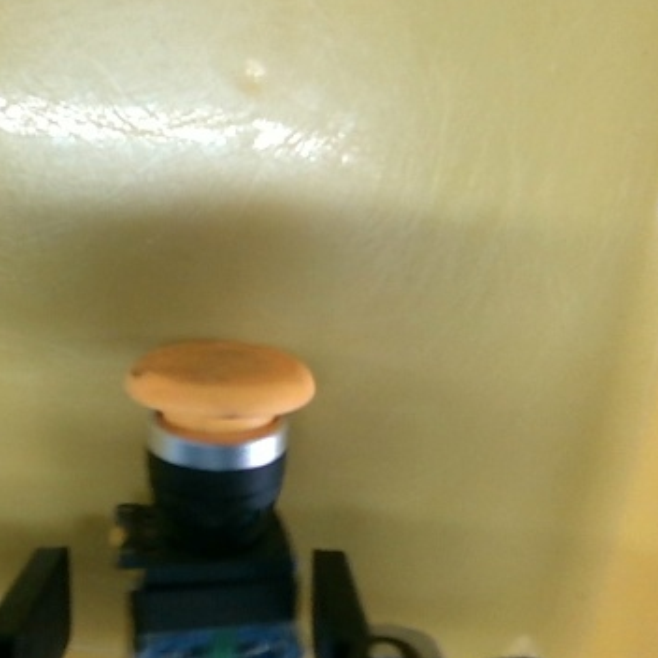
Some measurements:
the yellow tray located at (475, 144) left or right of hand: Right
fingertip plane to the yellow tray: 1.1 cm
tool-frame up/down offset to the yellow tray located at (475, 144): Up by 10.0 cm
